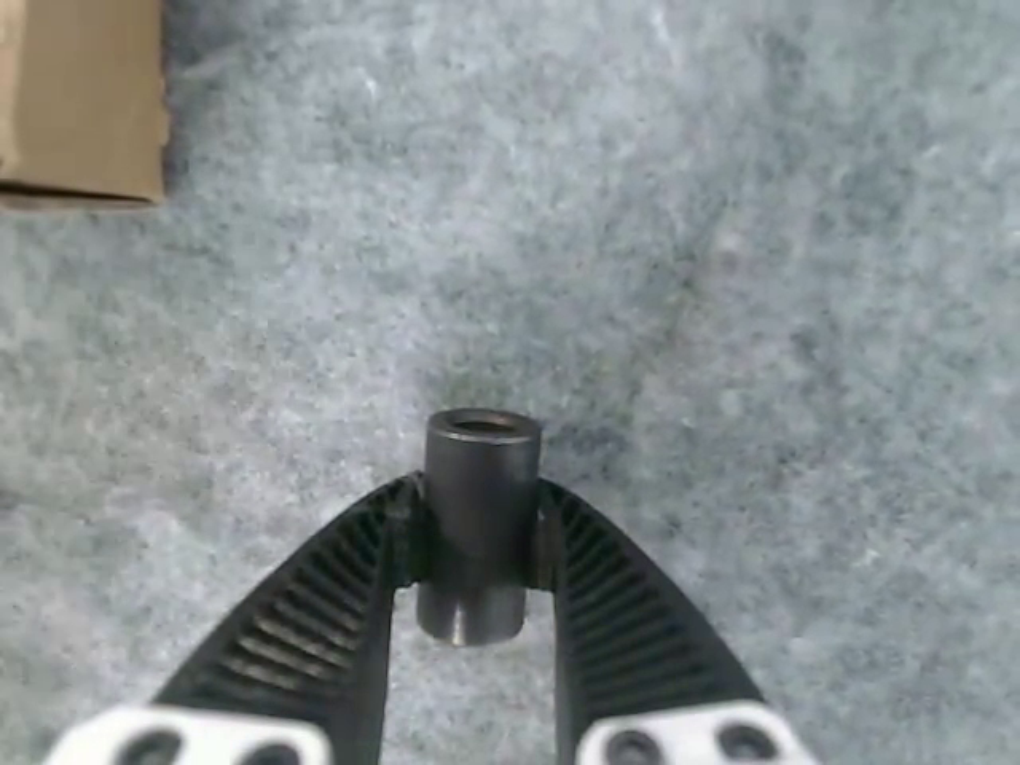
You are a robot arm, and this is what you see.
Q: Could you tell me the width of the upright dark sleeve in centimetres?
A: 1.6 cm
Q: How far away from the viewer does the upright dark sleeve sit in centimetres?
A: 11.1 cm
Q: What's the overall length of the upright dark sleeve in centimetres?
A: 3.9 cm
